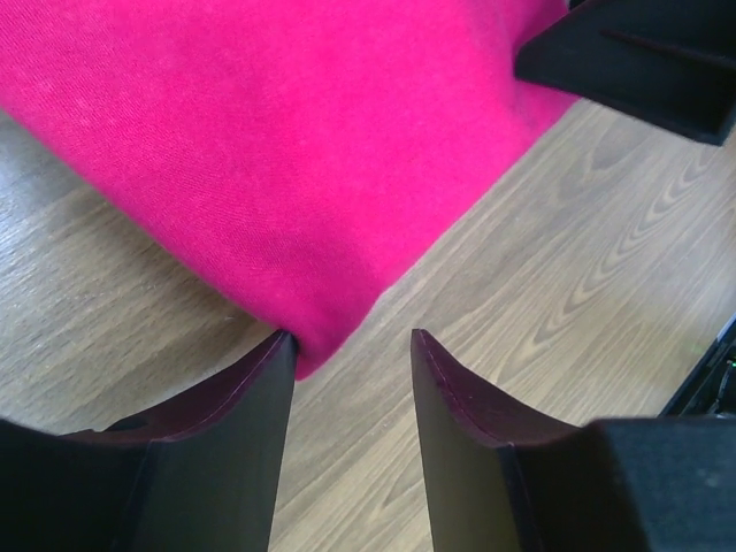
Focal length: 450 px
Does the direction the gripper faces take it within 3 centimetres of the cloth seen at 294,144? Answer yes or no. no
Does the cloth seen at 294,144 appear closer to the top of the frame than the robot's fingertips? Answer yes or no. yes
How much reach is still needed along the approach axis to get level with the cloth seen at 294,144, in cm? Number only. 3.7
